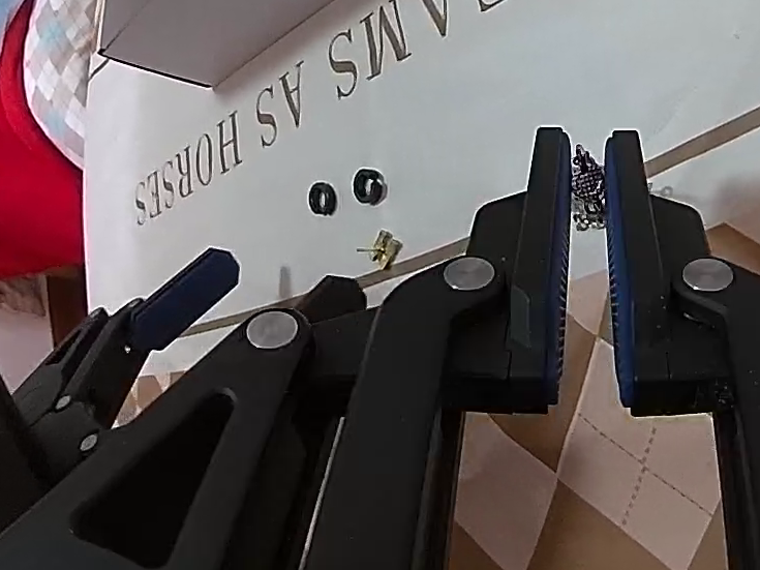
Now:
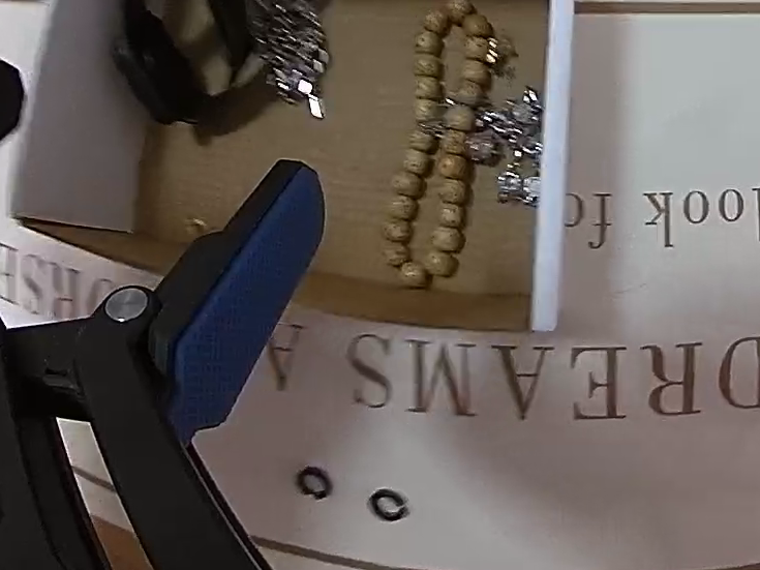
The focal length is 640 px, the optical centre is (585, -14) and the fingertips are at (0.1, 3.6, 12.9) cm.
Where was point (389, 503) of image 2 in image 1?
[368, 184]
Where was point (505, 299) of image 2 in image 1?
out of view
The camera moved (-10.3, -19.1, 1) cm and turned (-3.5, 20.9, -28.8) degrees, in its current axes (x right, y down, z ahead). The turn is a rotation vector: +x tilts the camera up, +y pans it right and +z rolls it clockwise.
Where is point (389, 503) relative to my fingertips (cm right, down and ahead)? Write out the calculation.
In image 1: (368, 184)
Lens distortion: too large to triangulate
Estimated depth: about 16.7 cm
Right of the camera: about -7.1 cm
Down from the camera: about 18.8 cm
Offset = (right, down, depth) - fingertips = (-7.1, 18.8, 16.7) - (0.1, 3.6, 12.9) = (-7.2, 15.2, 3.8) cm
Would the fingertips close on that exact spot? no
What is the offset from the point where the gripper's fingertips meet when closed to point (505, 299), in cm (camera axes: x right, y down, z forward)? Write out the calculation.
In image 1: out of view, so can't triangulate
Estimated depth: about 18.9 cm
Right of the camera: about -2.6 cm
Down from the camera: about 10.2 cm
Offset = (right, down, depth) - fingertips = (-2.6, 10.2, 18.9) - (0.1, 3.6, 12.9) = (-2.7, 6.6, 6.0) cm
Would the fingertips close on that exact spot? no
